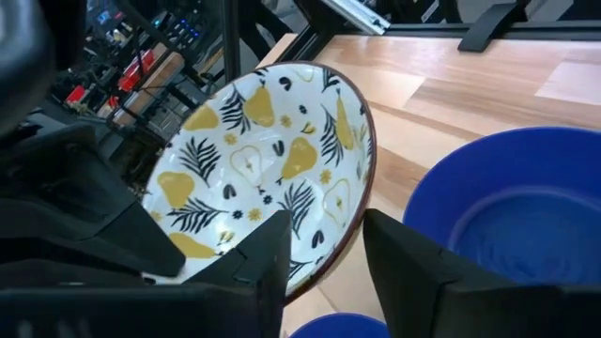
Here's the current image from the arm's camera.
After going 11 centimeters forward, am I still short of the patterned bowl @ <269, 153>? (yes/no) No
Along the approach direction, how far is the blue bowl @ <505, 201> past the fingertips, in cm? Around 8.3 centimeters
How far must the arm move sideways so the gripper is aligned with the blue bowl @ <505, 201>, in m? 0.122 meters right
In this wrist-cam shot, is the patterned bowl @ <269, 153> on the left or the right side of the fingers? Left
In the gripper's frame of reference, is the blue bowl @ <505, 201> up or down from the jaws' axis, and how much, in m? 0.030 meters down
